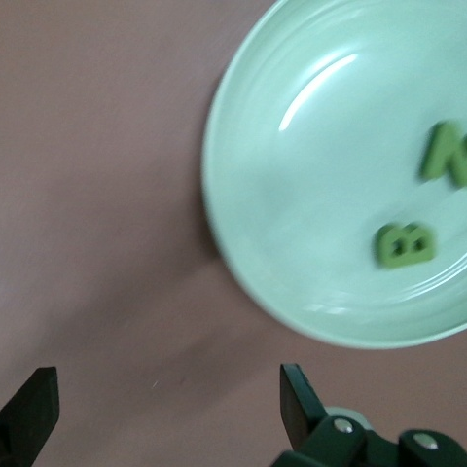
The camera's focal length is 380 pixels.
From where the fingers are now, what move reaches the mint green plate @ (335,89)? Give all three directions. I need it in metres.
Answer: right 0.086 meters, then up 0.132 meters, then forward 0.049 meters
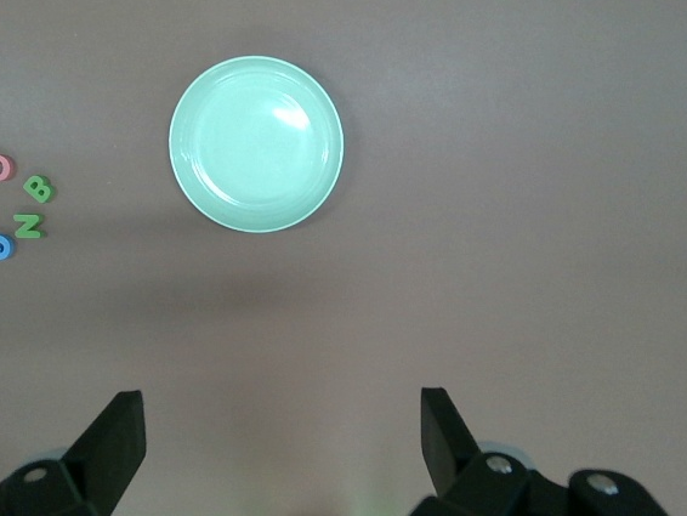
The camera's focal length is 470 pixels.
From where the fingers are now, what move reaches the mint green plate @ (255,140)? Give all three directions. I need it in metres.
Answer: left 0.054 meters, then up 0.115 meters, then forward 0.405 meters
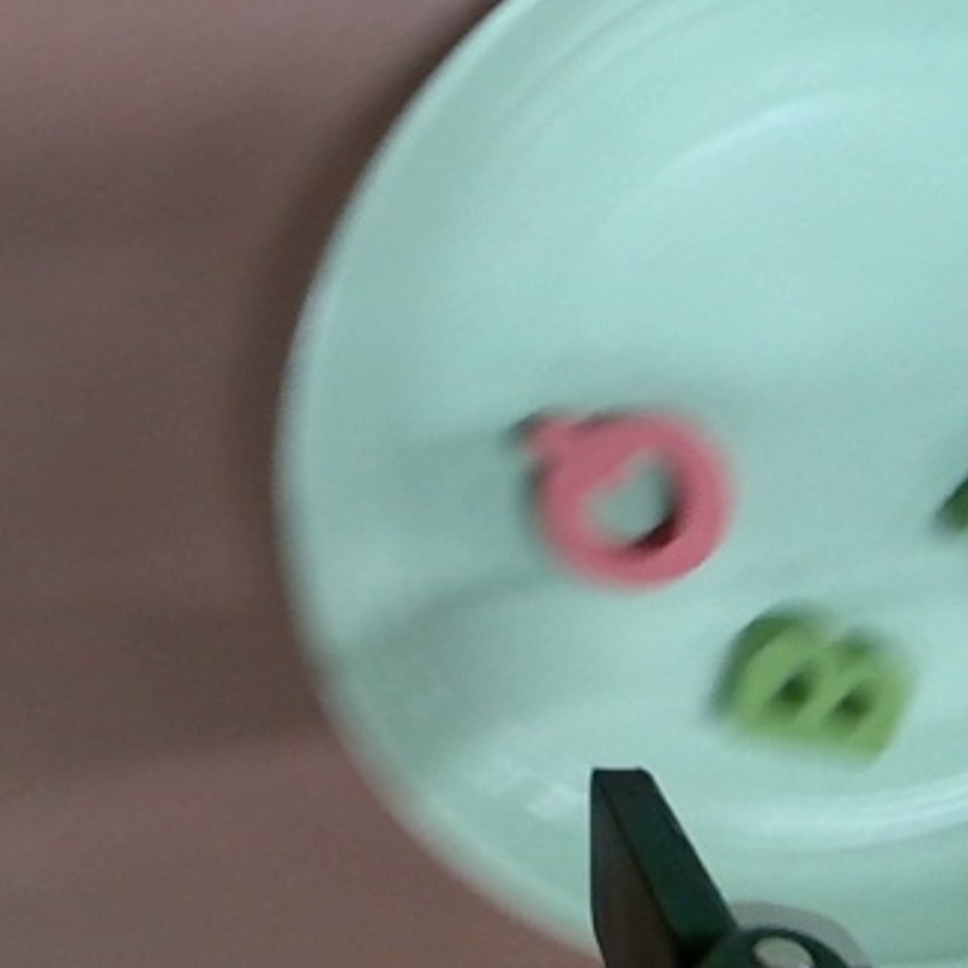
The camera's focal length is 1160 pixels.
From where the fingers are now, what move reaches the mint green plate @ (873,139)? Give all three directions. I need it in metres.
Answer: right 0.101 meters, then up 0.094 meters, then forward 0.035 meters
